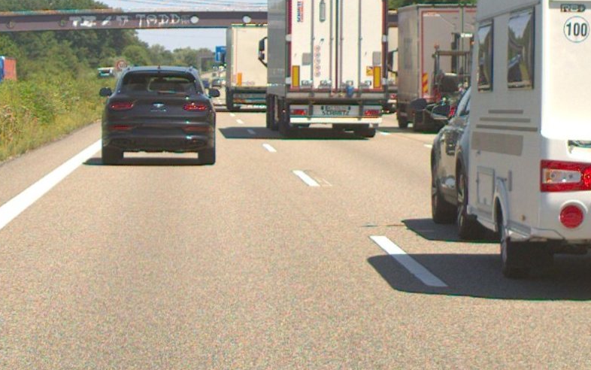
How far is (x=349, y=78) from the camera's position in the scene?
6418 centimetres

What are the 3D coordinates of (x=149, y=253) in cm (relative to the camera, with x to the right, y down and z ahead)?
(-124, 58, 2193)

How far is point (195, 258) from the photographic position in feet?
70.9

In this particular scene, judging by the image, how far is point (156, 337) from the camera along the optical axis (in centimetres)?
1509

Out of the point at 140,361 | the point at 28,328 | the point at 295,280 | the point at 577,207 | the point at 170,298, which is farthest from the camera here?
the point at 295,280

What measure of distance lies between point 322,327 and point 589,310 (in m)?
2.32

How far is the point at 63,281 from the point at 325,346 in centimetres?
475

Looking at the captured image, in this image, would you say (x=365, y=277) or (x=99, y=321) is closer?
(x=99, y=321)

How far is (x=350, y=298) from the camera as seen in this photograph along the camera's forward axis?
17833mm

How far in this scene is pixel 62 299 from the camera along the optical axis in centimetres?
1754

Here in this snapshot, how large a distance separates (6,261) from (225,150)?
23.0m

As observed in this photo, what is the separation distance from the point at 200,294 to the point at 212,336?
9.66 feet

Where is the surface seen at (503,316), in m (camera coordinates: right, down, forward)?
(1.33, 0.84, 16.58)

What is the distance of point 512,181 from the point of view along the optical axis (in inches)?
799

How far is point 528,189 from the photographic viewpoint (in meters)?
18.9

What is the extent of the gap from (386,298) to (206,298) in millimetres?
1242

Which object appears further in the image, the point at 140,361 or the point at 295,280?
the point at 295,280

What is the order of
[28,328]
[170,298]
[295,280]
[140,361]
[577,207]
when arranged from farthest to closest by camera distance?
[295,280], [170,298], [577,207], [28,328], [140,361]

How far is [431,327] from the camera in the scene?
15.9 m

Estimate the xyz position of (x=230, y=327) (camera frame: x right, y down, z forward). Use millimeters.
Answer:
(-395, 860, 15705)

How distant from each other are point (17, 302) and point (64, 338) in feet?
7.41

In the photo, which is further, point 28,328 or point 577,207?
point 577,207

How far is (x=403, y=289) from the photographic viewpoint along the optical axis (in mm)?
18599
